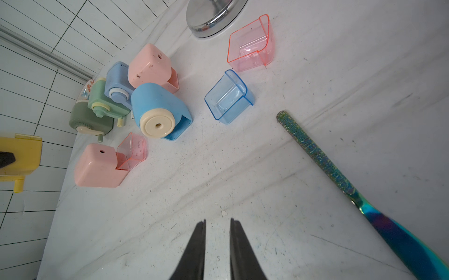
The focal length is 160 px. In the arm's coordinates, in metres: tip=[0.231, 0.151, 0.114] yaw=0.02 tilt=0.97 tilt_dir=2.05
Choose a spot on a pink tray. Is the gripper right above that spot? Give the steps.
Pink tray: pixel (251, 44)
Spot straight below the gripper: (269, 219)
Gap right in the picture: about 0.001 m
Gap up in the picture: about 0.241 m
Picture right, in the arm's axes = (cos(yaw), sin(yaw)) = (cos(0.02), sin(0.02)) = (1.000, 0.020)
Picture up, in the arm's axes = (-sin(yaw), cos(yaw)) = (-0.020, 1.000)
Move = gap right * picture right + gap up * picture up = 0.001 * (1.000, 0.020) + 0.241 * (-0.020, 1.000) = (-0.004, 0.241) m
New position = tip + move = (0.231, 0.151) + (-0.004, 0.241) = (0.227, 0.392) m
Distance to move = sqrt((-0.004)^2 + 0.241^2) = 0.241 m
Lined up (within 0.02 m)? 0.241 >= 0.02, so no
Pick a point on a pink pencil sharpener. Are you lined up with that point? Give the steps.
Pink pencil sharpener: pixel (150, 68)
Spot straight below the gripper: (269, 219)
Gap right in the picture: about -0.153 m
Gap up in the picture: about 0.214 m
Picture right, in the arm's axes = (cos(yaw), sin(yaw)) = (cos(0.02), sin(0.02)) = (1.000, 0.020)
Picture up, in the arm's axes = (-sin(yaw), cos(yaw)) = (-0.020, 1.000)
Move = gap right * picture right + gap up * picture up = -0.153 * (1.000, 0.020) + 0.214 * (-0.020, 1.000) = (-0.157, 0.211) m
New position = tip + move = (0.231, 0.151) + (-0.157, 0.211) = (0.074, 0.362) m
Distance to move = sqrt((-0.157)^2 + 0.211^2) = 0.263 m
Lined up (within 0.02 m)? 0.263 >= 0.02, so no
